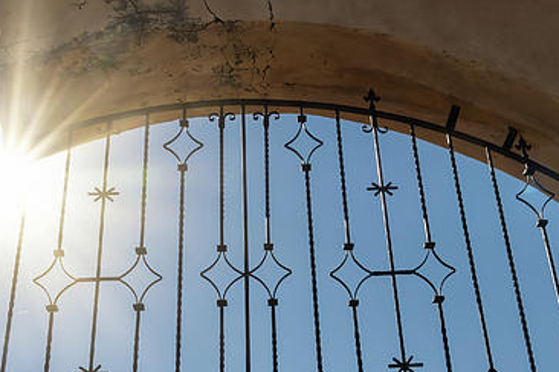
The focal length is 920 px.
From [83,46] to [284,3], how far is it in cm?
86

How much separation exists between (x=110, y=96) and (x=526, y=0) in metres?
1.85

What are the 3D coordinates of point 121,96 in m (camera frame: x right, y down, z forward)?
(-0.70, -0.40, 4.04)

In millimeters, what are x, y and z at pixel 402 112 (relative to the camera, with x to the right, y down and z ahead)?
(549, -333, 4121)

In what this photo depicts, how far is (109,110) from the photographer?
407cm

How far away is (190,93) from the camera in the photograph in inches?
163

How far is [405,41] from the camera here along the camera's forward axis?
12.4ft

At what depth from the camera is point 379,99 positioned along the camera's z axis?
13.5 feet

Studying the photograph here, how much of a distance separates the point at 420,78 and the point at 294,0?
2.09ft

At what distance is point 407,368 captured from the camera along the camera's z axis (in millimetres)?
3240

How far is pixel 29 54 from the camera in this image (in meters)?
3.70

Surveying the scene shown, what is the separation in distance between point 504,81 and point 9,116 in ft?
6.66

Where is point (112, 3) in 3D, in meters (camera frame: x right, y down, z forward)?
(-0.71, -0.77, 3.82)

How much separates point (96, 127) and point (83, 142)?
0.10 metres

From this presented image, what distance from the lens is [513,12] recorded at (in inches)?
154

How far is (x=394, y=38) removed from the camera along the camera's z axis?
380 cm

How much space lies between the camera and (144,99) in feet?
13.5

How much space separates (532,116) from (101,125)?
6.08 ft
